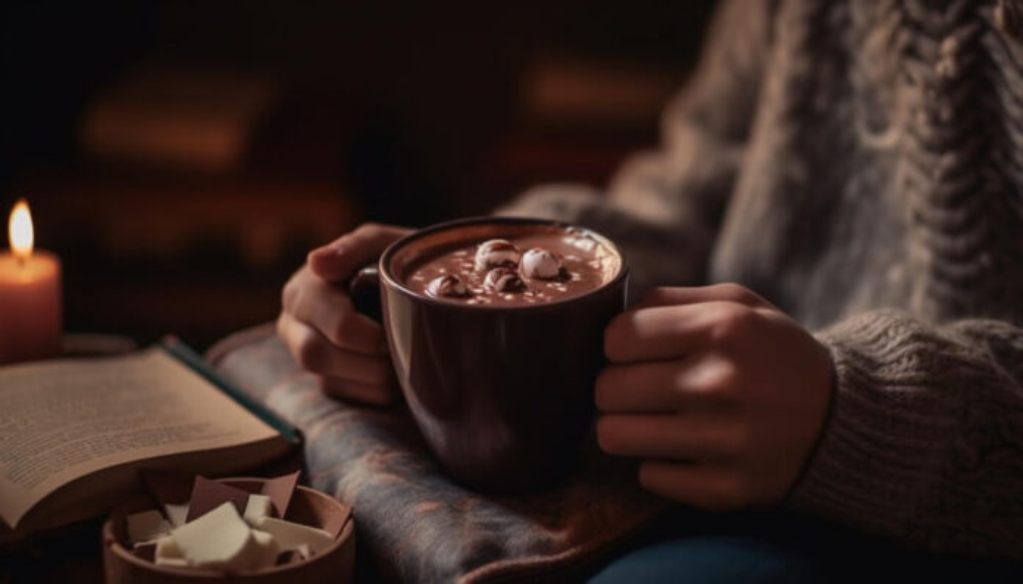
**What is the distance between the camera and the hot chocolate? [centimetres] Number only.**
65.0

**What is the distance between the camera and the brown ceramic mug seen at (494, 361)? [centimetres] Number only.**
61.3

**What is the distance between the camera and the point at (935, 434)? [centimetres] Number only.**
64.9

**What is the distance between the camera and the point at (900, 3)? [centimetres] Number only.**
80.9

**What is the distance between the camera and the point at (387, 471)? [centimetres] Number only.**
68.3

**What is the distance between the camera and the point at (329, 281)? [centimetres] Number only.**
72.9

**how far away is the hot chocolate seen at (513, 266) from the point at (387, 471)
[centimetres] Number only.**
11.0

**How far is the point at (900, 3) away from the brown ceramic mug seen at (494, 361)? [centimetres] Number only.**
33.7

